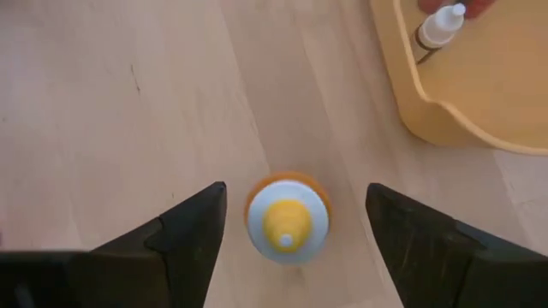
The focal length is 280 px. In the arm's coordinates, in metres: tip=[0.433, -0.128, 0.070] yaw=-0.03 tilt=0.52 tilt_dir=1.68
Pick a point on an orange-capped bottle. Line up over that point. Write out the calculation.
Orange-capped bottle: pixel (287, 220)
Spot straight below the gripper: (300, 198)
Gap right in the image ≈ -0.005 m
Gap up in the image ≈ -0.006 m
Image right, in the arm's axes = (cos(yaw), sin(yaw)) = (cos(-0.03), sin(-0.03)) = (1.000, -0.030)
Image up, in the arm's axes = (-sin(yaw), cos(yaw)) = (0.030, 1.000)
Move = gap right × image right + gap up × image up = -0.005 × (1.000, -0.030) + (-0.006) × (0.030, 1.000) = (-0.005, -0.006) m
Goal = tip + move = (0.433, -0.128) + (-0.005, -0.006) = (0.428, -0.134) m
Distance to move = √((-0.005)² + (-0.006)²) = 0.008 m
Lined up already (within 0.02 m)? 0.008 < 0.02, so yes
